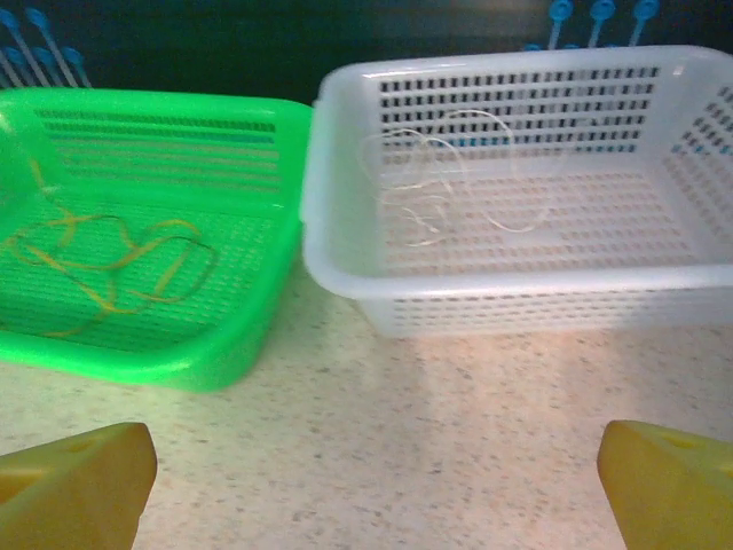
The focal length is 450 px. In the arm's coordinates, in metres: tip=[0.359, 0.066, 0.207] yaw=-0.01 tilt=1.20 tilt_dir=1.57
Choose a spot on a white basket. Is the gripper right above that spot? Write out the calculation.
White basket: at (632, 246)
Spot straight below the gripper: below the picture
Error right in the picture ≈ 0.211 m
Error up in the picture ≈ 0.233 m
Picture right, in the arm's axes = (cos(yaw), sin(yaw)) = (cos(-0.01), sin(-0.01)) = (1.000, -0.010)
Picture up, in the arm's axes = (-sin(yaw), cos(yaw)) = (0.010, 1.000)
Move = error right × picture right + error up × picture up = 0.211 × (1.000, -0.010) + 0.233 × (0.010, 1.000) = (0.213, 0.231) m
Goal = tip + move = (0.359, 0.066) + (0.213, 0.231) = (0.572, 0.297) m
Distance to move = √(0.213² + 0.231²) = 0.314 m
Lined up (within 0.02 m)? 0.314 ≥ 0.02, so no
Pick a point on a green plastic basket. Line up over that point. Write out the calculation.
Green plastic basket: at (135, 159)
Spot straight below the gripper: below the picture
Error right in the picture ≈ -0.238 m
Error up in the picture ≈ 0.348 m
Picture right, in the arm's axes = (cos(yaw), sin(yaw)) = (cos(-0.01), sin(-0.01)) = (1.000, -0.010)
Picture up, in the arm's axes = (-sin(yaw), cos(yaw)) = (0.010, 1.000)
Move = error right × picture right + error up × picture up = -0.238 × (1.000, -0.010) + 0.348 × (0.010, 1.000) = (-0.235, 0.350) m
Goal = tip + move = (0.359, 0.066) + (-0.235, 0.350) = (0.124, 0.416) m
Distance to move = √((-0.235)² + 0.350²) = 0.422 m
Lined up before moving (within 0.02 m)? 0.422 ≥ 0.02, so no
